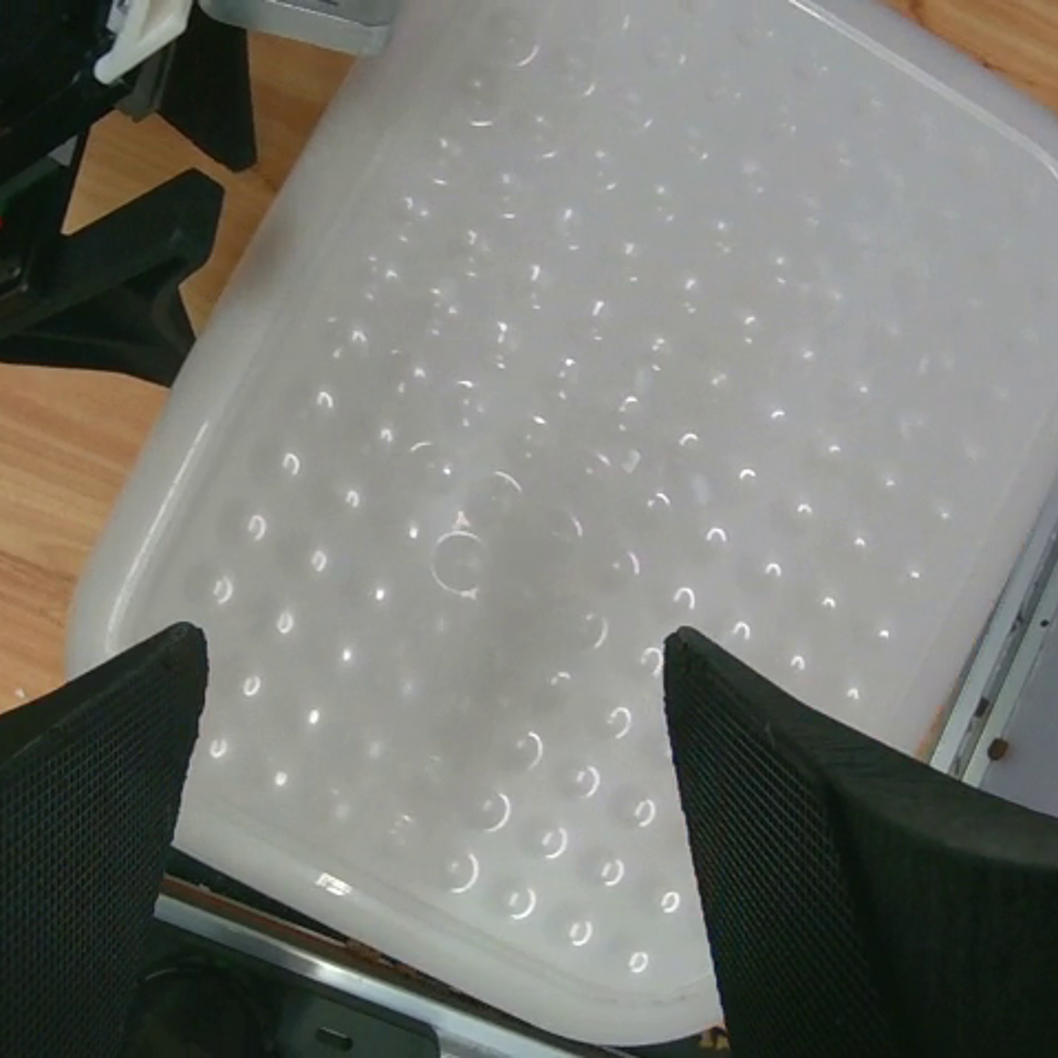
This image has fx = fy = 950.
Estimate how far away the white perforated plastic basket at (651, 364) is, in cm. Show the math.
Actual size ≈ 22.0 cm
Edge pixels: (237, 274), (966, 655)
Apparent size = √((966 − 237)² + (655 − 274)²) = 823 px
Depth = focal length × actual size ÷ apparent size = 950 × 22.0 ÷ 823 = 25.4 cm
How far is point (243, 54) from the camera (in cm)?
30.7
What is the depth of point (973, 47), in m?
0.409
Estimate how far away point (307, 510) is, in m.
0.244
